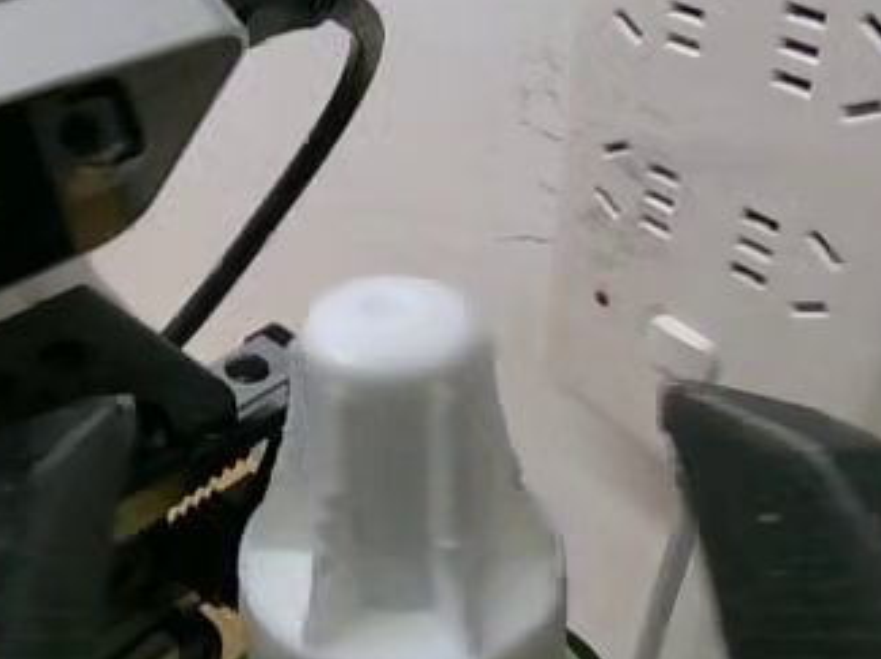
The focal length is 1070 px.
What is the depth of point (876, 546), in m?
0.07
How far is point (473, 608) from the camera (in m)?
0.09
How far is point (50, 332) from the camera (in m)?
0.14
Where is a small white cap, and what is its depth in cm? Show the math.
Pixel: (402, 560)
Endpoints: (241, 581), (555, 536)
Size in the image = sqrt((555 - 241)**2 + (581 - 536)**2) = 317 px
Actual size ~ 2.7 cm
Distance = focal length * actual size / size in the image = 1070 * 2.7 / 317 = 9.1 cm
